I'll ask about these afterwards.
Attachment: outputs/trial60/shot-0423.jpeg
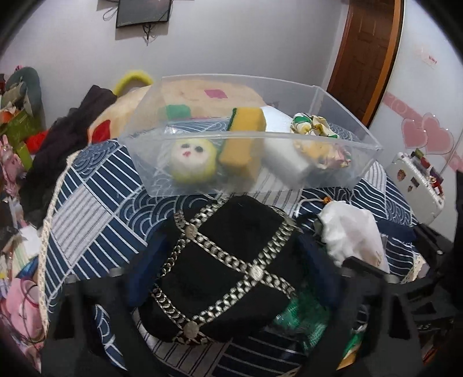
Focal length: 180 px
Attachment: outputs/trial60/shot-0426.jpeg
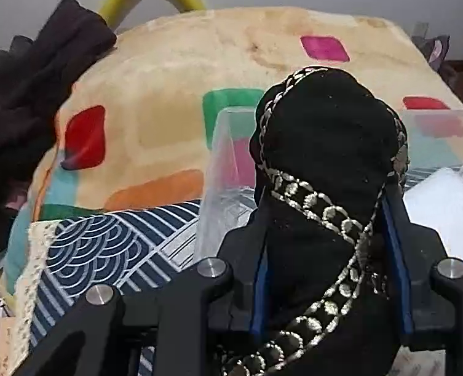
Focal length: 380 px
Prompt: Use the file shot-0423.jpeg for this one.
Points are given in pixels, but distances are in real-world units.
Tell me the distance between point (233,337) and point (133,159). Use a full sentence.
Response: The Euclidean distance from point (233,337) to point (133,159) measures 13.6 cm.

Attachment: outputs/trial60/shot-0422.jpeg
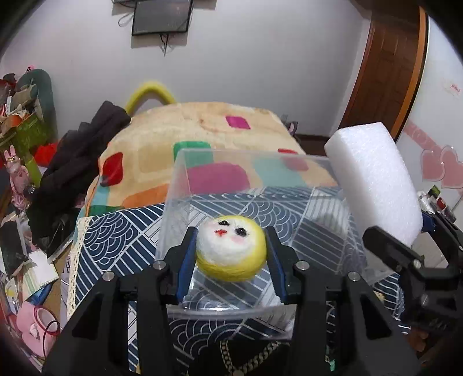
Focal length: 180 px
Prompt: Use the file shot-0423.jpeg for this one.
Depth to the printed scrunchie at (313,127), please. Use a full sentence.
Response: The camera sees the printed scrunchie at (313,127) at a depth of 19.1 cm.

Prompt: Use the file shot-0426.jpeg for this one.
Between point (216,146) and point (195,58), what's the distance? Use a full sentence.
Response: The vector from point (216,146) to point (195,58) has a length of 39.3 cm.

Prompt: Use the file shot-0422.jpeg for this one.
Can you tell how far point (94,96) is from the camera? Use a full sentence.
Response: Relative to the camera, point (94,96) sits at a depth of 94.2 cm.

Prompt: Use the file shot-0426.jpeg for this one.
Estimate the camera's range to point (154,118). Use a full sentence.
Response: The picture puts point (154,118) at a depth of 51.0 cm.

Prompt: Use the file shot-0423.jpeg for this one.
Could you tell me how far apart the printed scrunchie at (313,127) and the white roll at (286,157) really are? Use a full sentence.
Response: Going straight from the printed scrunchie at (313,127) to the white roll at (286,157) covers 8.3 cm.

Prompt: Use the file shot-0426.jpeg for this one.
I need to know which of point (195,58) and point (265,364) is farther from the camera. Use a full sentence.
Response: Out of point (195,58) and point (265,364), the one further from the camera is point (195,58).

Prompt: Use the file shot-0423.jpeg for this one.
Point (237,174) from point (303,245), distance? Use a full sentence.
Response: The distance of point (237,174) from point (303,245) is about 8.4 cm.

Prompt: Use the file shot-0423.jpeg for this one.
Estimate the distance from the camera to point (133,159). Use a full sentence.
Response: The distance between the lens and point (133,159) is 12.1 cm.

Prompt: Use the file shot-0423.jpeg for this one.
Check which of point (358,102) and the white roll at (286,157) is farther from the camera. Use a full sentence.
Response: As for point (358,102) and the white roll at (286,157), the farther away is point (358,102).

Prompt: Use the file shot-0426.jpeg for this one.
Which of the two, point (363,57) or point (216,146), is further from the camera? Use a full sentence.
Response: Checking point (363,57) against point (216,146), the farther from the camera turns out to be point (363,57).

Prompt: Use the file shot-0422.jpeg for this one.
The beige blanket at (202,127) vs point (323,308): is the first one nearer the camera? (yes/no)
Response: No

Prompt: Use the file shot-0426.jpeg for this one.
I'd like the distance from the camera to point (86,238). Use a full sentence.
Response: The range from the camera to point (86,238) is 27.2 cm.

